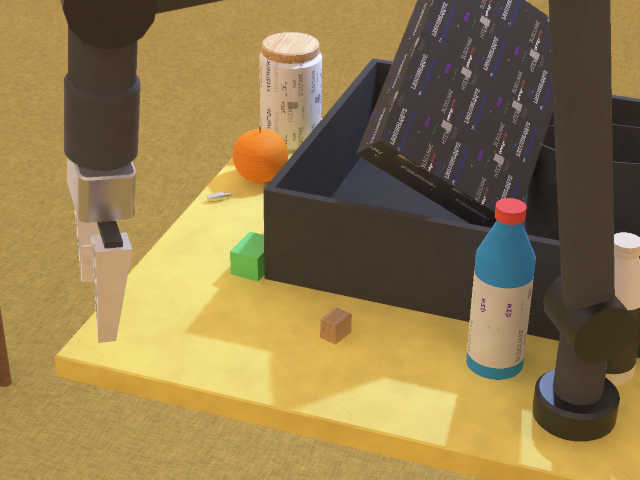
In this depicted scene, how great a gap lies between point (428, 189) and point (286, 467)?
1.177 metres

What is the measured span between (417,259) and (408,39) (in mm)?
255

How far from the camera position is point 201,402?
4.186ft

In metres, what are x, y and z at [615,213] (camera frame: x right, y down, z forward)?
(0.332, -0.030, 1.381)

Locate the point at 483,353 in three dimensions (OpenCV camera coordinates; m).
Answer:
(0.170, 0.118, 1.276)

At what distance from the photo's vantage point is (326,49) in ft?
13.833

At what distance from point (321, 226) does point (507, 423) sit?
0.312 metres

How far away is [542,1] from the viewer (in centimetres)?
463.1

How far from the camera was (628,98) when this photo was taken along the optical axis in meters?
1.601

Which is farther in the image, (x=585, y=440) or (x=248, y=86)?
(x=248, y=86)

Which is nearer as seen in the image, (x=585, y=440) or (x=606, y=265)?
(x=606, y=265)

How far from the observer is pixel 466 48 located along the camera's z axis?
55.18 inches

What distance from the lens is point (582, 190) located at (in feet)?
3.496

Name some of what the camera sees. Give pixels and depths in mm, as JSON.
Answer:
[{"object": "bottle", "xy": [501, 295], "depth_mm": 1232}, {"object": "block", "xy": [248, 257], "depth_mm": 1429}]

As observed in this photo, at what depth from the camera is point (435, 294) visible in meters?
1.373

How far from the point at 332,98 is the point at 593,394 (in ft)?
9.057

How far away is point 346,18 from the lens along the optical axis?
4463 millimetres

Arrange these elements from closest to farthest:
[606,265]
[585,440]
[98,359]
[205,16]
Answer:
[606,265], [585,440], [98,359], [205,16]
